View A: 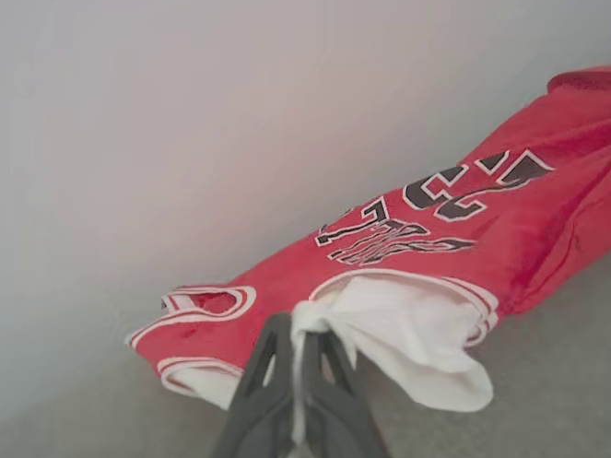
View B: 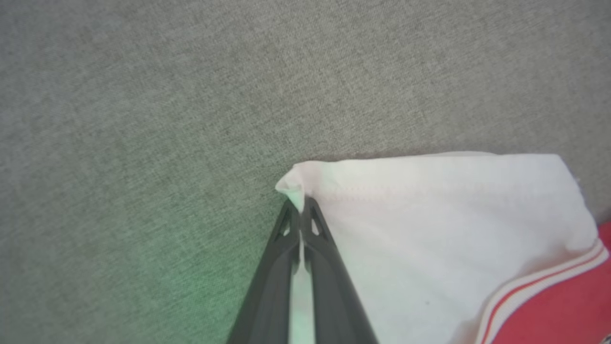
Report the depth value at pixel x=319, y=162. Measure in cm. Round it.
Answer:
10 cm
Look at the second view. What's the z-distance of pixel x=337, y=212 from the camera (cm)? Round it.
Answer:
10 cm
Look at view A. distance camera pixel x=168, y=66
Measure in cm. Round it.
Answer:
32 cm
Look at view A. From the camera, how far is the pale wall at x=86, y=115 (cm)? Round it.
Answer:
32 cm
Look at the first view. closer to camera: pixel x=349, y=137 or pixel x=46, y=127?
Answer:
Pixel x=46, y=127
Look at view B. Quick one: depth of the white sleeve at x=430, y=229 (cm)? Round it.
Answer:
10 cm
